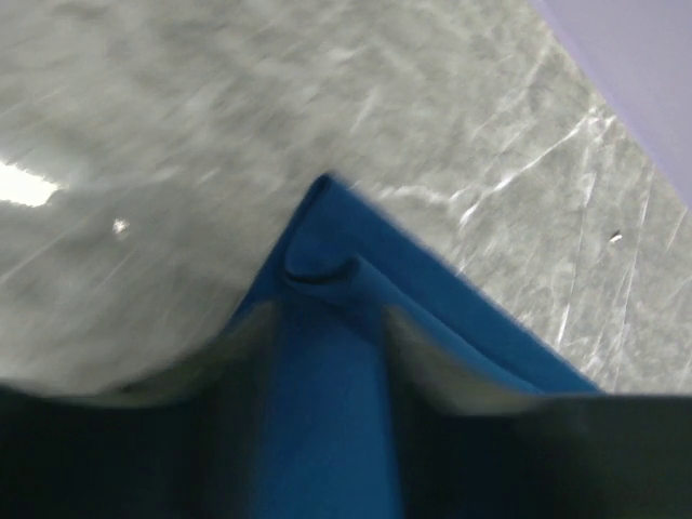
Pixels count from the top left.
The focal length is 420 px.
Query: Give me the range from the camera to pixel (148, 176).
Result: about 167mm
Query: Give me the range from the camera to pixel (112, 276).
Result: about 163mm
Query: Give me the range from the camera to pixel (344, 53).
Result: about 209mm
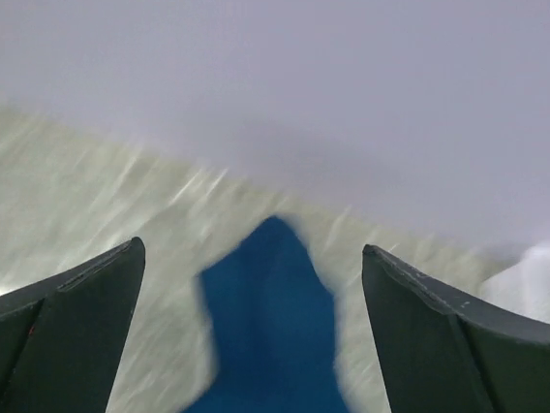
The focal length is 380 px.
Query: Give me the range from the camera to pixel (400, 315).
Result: about 107mm
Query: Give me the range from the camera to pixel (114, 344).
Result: about 121mm
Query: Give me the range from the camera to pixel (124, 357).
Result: about 377mm
